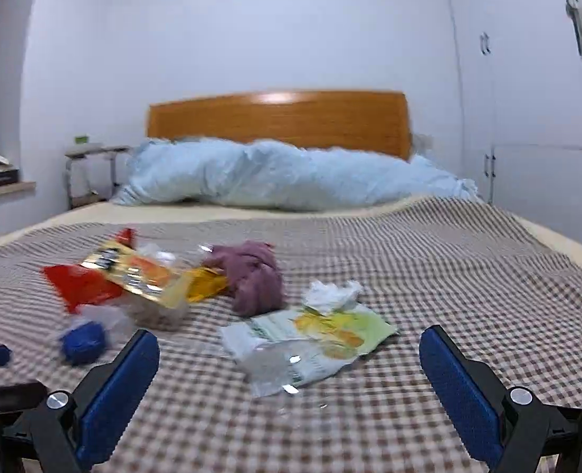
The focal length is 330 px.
Which is closer: the point at (267, 361), the point at (125, 14)? the point at (267, 361)
Given 300 cm, is the point at (54, 59) nearer the camera than that? yes
How far away does the point at (109, 219) sit from the point where this was shot? 103.3 cm
How far is the point at (455, 276) from me, looking through this camera? 44.5 cm
